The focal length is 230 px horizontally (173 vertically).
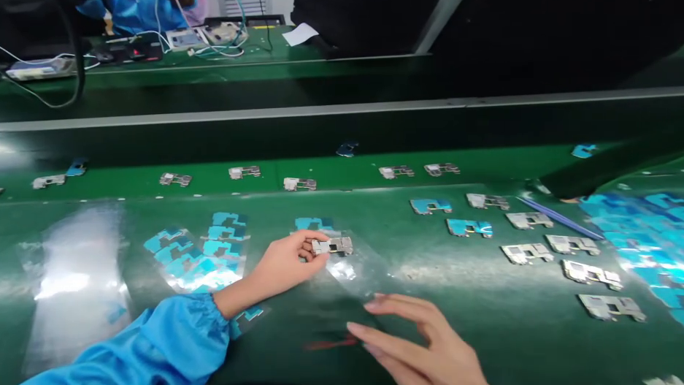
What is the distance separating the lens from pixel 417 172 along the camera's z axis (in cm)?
58.6

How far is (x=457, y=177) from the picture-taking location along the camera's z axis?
604 mm

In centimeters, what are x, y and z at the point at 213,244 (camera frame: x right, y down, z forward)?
(-22.2, 12.4, 36.7)

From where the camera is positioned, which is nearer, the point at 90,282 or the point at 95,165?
the point at 90,282

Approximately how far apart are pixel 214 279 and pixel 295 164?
13.40 inches

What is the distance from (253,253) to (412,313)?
0.796 ft

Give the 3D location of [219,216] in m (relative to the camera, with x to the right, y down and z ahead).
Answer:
(-0.226, 0.063, 0.395)

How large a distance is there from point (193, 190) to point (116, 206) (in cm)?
15.9

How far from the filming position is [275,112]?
72.5 centimetres

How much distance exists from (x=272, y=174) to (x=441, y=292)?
386mm

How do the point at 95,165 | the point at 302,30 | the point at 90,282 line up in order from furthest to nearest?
1. the point at 302,30
2. the point at 95,165
3. the point at 90,282

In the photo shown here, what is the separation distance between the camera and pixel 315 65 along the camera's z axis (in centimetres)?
80.9

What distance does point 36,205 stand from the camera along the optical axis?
0.999ft

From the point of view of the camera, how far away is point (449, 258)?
0.475 metres

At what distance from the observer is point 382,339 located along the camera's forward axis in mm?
233

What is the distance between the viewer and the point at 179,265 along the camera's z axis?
0.332m

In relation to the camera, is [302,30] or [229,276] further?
[302,30]

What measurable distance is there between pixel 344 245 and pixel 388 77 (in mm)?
878

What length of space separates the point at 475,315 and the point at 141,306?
503 mm

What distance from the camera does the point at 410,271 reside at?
43.7 cm

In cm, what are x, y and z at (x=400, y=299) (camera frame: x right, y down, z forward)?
(5.2, 14.0, 26.6)

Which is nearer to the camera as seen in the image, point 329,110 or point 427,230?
point 427,230

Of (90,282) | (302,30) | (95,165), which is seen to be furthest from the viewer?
(302,30)
